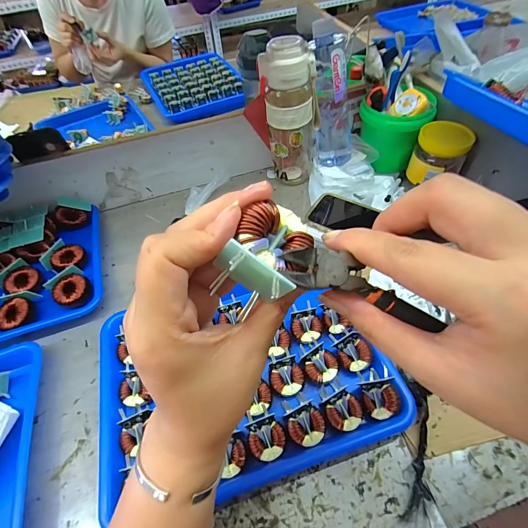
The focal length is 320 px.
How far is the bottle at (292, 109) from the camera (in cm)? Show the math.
Edge pixels: (282, 35), (301, 183)
Physical size ≈ 25.6 cm
Size in the image = √((301 − 282)² + (183 − 35)²) = 149 px
Distance from the camera = focal length × physical size ÷ size in the image = 320 × 25.6 ÷ 149 = 55.0 cm
